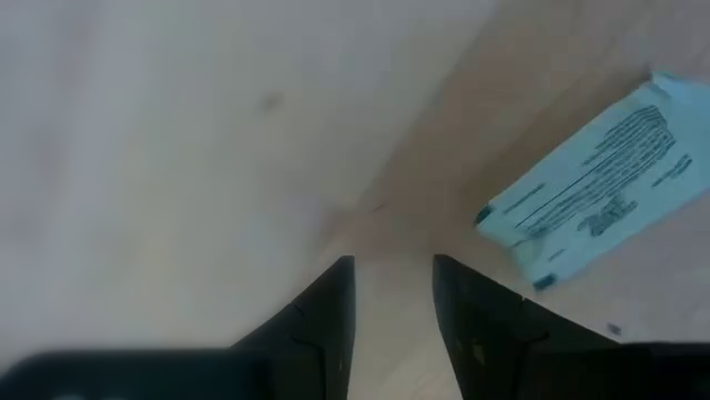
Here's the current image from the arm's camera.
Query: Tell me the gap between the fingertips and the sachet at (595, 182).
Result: 5.9 cm
